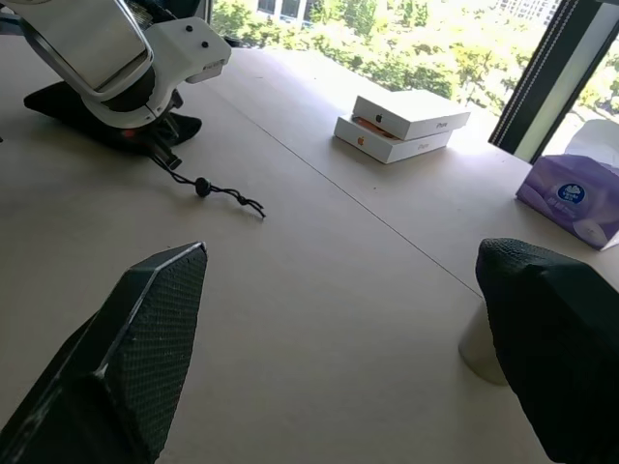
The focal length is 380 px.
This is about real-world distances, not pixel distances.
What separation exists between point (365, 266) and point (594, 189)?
310 mm

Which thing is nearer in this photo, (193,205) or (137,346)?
(137,346)

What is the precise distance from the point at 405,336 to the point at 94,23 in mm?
297

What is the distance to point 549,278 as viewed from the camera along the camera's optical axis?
0.069 metres

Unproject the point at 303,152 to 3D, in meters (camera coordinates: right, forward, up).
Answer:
(-0.003, 0.480, 0.100)

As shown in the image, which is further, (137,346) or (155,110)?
(155,110)

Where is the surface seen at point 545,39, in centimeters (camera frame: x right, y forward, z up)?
(50.3, 78.8, 40.4)

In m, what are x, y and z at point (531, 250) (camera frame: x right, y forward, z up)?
(0.051, 0.085, -0.004)

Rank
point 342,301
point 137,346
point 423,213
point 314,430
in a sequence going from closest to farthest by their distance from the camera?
1. point 137,346
2. point 314,430
3. point 342,301
4. point 423,213

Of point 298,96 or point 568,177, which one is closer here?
point 568,177

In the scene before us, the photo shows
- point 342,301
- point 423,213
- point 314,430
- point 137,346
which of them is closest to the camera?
point 137,346

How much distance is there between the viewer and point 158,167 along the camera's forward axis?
37.9cm

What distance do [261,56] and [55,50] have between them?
607 mm

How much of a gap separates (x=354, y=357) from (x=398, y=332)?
0.148 ft

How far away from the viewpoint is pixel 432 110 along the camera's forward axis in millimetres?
545

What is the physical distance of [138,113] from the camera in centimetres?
30.4

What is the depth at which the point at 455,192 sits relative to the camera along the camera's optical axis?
48.4 centimetres

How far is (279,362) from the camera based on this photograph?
0.236 metres

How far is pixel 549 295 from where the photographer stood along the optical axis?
0.067 m

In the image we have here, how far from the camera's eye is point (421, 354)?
26.4cm

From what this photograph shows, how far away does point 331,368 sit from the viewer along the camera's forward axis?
9.43 inches

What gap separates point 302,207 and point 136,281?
1.022 feet

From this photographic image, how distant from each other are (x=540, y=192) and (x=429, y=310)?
29.8 cm
